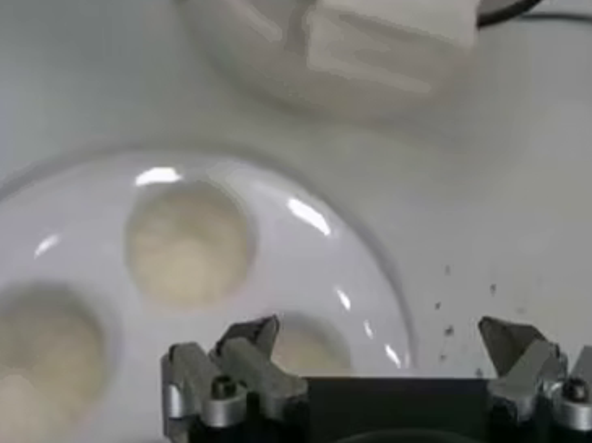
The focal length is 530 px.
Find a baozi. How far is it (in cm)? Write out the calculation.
Position in the image: (188, 244)
Edge pixels: (134, 278), (243, 214)
Size in the image = √((243 − 134)² + (278 − 214)²) = 126 px
Physical size ≈ 8.3 cm
Distance = focal length × physical size / size in the image = 530 × 8.3 / 126 = 34.9 cm
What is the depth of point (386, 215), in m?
0.41
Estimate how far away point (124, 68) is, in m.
0.38
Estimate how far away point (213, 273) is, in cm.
36.5
